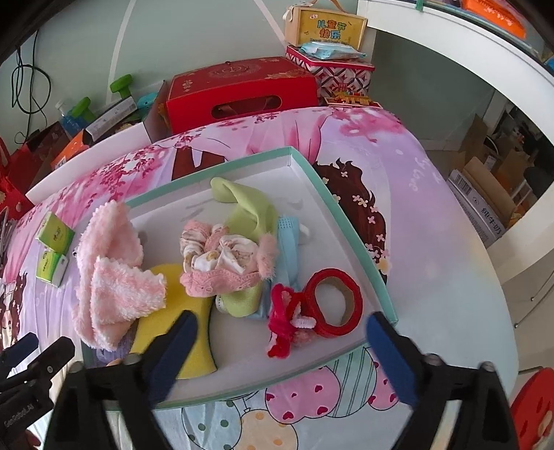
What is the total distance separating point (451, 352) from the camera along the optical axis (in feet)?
0.48

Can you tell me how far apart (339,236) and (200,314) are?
15.1 centimetres

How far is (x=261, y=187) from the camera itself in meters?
0.27

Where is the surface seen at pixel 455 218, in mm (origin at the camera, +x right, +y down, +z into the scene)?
(249, -17, 242)

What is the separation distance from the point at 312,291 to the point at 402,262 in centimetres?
10.9

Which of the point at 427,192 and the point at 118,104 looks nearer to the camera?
the point at 427,192

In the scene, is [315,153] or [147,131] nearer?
[315,153]

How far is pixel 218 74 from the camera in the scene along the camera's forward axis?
455 mm

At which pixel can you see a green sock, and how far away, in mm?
(250, 210), 181 mm

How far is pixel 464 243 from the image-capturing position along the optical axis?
220 millimetres

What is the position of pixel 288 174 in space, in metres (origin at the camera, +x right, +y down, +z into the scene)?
(0.014, -0.065, 0.282)

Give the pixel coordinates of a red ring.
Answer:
[334,302]

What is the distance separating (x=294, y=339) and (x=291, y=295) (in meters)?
0.04

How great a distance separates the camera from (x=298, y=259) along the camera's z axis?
0.21 meters

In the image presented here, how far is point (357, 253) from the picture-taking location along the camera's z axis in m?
0.20

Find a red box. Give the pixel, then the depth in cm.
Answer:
(239, 90), 41.2 cm

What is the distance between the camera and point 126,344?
14.7 centimetres

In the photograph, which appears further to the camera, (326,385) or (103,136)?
(103,136)

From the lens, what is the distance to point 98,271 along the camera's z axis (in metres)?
0.14

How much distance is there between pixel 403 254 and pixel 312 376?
15.3cm
